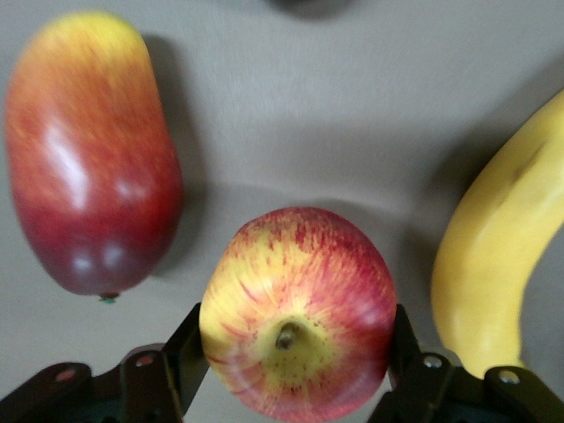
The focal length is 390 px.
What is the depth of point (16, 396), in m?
0.096
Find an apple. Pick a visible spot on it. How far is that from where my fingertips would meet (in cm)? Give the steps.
Where the fingertips would meet: at (298, 333), depth ~ 16.4 cm
Apple: at (298, 305), depth ~ 12.3 cm
Ahead = object depth - fingertip depth = 12.3 - 16.4 = -4.1 cm
Right of the fingertips ~ 0.2 cm
Down from the fingertips ~ -2.5 cm
Distance = sqrt(ahead**2 + right**2 + down**2) = sqrt((-4.1)**2 + 0.2**2 + (-2.5)**2) = 4.8 cm
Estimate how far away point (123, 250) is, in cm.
15.6
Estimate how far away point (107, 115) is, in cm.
14.6
